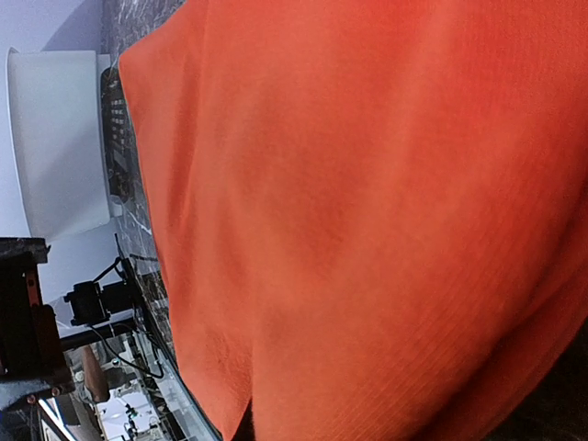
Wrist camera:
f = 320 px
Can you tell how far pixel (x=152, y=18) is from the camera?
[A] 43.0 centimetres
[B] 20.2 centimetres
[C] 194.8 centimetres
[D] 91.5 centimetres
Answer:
B
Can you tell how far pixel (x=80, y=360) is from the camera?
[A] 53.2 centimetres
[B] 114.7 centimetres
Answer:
B
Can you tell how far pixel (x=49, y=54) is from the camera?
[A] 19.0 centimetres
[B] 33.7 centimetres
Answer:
B
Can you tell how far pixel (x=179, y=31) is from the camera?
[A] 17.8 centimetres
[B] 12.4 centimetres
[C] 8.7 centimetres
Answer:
B
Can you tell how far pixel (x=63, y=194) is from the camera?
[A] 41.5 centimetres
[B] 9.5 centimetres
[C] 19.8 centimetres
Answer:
A
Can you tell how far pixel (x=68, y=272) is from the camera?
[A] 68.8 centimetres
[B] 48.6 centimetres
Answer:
A
